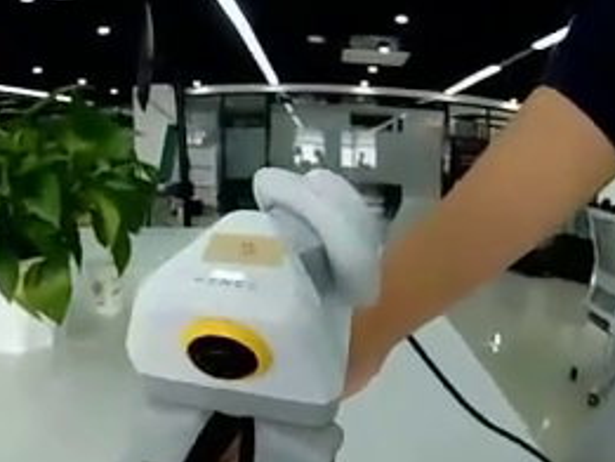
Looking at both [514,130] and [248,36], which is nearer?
[514,130]

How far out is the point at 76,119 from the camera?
56.8 cm

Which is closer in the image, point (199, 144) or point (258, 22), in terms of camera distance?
point (258, 22)

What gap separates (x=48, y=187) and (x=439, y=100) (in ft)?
20.517

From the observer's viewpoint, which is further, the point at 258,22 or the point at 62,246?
the point at 258,22

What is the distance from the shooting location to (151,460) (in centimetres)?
16.2

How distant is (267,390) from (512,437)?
0.380 m

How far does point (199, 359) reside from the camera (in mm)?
146

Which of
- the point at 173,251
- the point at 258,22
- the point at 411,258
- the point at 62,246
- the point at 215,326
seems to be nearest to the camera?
the point at 215,326

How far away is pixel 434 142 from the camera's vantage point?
20.324 feet

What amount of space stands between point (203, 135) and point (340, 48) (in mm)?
1984

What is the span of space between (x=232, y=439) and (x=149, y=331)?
68mm

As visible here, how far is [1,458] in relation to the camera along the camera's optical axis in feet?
1.049

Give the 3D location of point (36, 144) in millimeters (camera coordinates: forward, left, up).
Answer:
(525, 312, 113)

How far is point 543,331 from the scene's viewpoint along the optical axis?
3.651 metres

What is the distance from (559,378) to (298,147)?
4195 mm

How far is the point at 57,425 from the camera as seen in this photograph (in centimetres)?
38.7

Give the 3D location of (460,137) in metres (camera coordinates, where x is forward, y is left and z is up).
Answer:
(6.190, -2.024, 1.223)

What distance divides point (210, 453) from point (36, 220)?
413mm

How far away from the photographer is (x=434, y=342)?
0.693 meters

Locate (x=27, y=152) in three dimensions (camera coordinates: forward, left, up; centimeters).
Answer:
(50.8, 31.5, 10.3)

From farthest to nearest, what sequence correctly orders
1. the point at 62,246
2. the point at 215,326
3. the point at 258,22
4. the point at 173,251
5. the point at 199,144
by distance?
the point at 199,144 > the point at 258,22 > the point at 173,251 > the point at 62,246 > the point at 215,326

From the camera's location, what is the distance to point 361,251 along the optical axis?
6.41 inches
